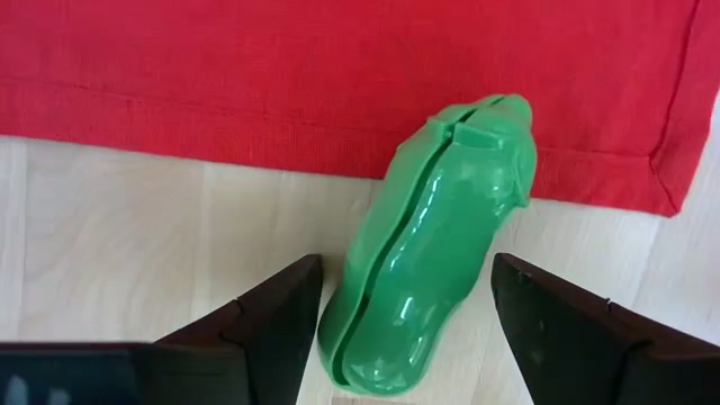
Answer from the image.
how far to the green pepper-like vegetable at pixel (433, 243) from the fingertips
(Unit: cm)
approx 3.2 centimeters
